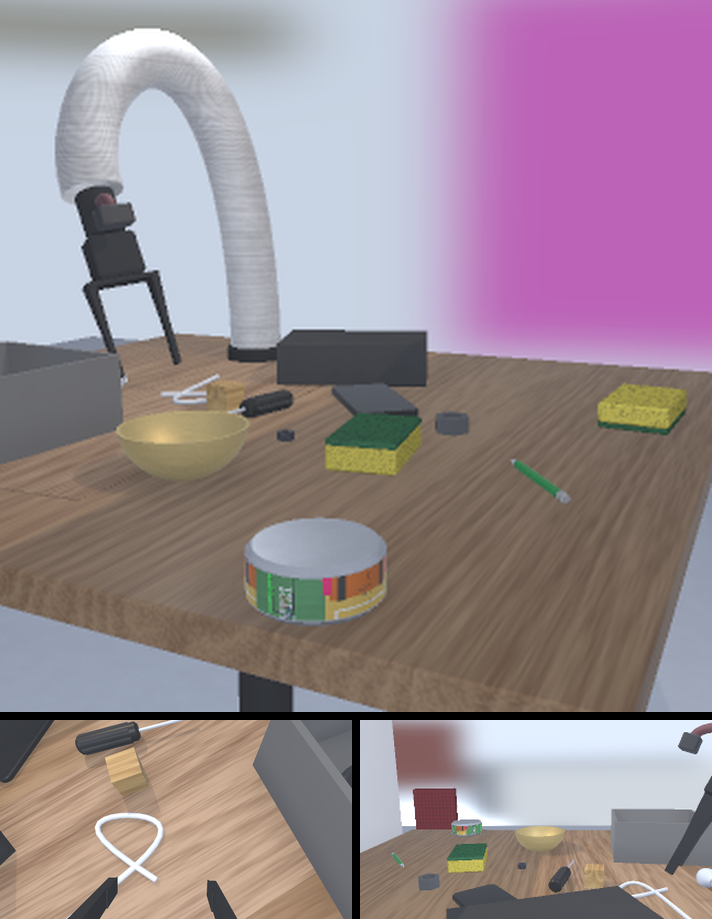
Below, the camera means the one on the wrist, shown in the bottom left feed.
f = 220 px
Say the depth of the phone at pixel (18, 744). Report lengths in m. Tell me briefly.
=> The estimated depth of the phone at pixel (18, 744) from the camera is 0.263 m.
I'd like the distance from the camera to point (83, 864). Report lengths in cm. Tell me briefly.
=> The camera sees point (83, 864) at a depth of 21.5 cm.
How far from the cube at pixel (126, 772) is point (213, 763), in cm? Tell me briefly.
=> Between point (213, 763) and the cube at pixel (126, 772), the distance is 9.2 cm.
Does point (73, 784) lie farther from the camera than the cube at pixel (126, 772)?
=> Yes.
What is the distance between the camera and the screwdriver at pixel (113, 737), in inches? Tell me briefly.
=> The distance between the lens and the screwdriver at pixel (113, 737) is 9.3 in.
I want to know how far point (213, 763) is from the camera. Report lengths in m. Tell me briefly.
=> The distance from the camera to point (213, 763) is 0.234 m.
